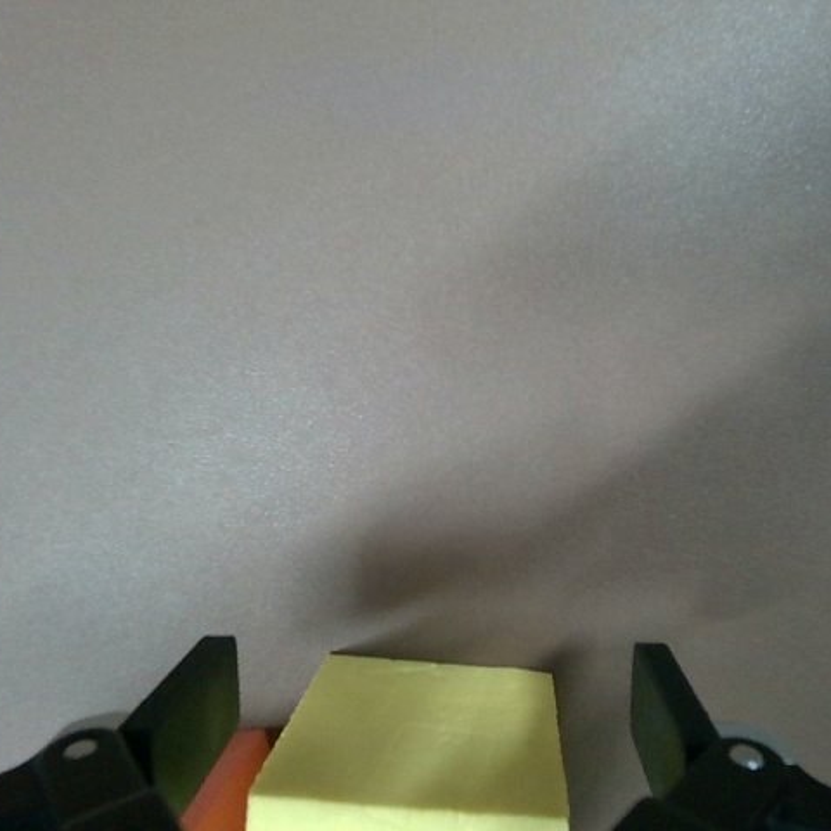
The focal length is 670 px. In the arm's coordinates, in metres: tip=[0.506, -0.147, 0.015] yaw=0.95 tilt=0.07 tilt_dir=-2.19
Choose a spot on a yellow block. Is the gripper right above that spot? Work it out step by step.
Yellow block: pixel (393, 745)
Spot straight below the gripper: (446, 639)
Error right in the picture ≈ -0.007 m
Error up in the picture ≈ -0.007 m
Picture right, in the arm's axes = (cos(yaw), sin(yaw)) = (cos(0.95), sin(0.95)) = (0.582, 0.813)
Picture up, in the arm's axes = (-sin(yaw), cos(yaw)) = (-0.813, 0.582)
Move = error right * picture right + error up * picture up = -0.007 * (0.582, 0.813) + (-0.007) * (-0.813, 0.582) = (0.002, -0.010) m
Target = tip + move = (0.506, -0.147) + (0.002, -0.010) = (0.508, -0.157) m
Distance to move = sqrt(0.002^2 + (-0.010)^2) = 0.010 m
Lined up (within 0.02 m)? 0.010 < 0.02, so yes
